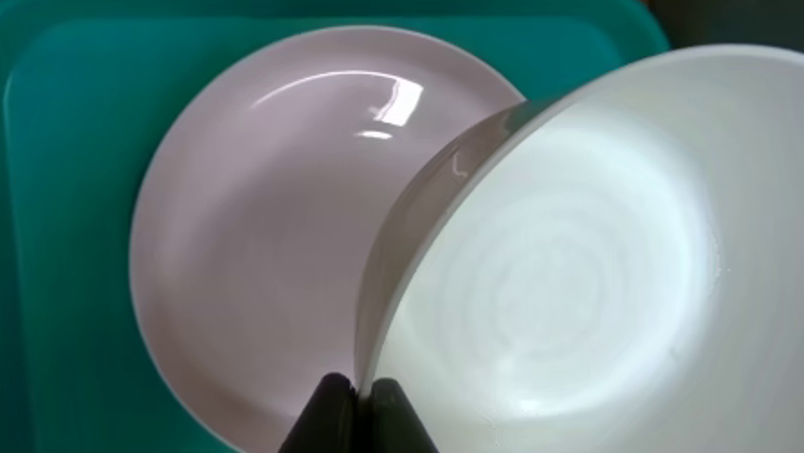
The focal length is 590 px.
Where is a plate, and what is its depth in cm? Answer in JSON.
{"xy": [262, 230], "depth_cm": 24.5}
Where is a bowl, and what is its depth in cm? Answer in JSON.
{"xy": [630, 266], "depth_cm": 14.0}
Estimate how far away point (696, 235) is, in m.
0.136
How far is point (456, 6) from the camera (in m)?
0.255
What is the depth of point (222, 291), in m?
0.243
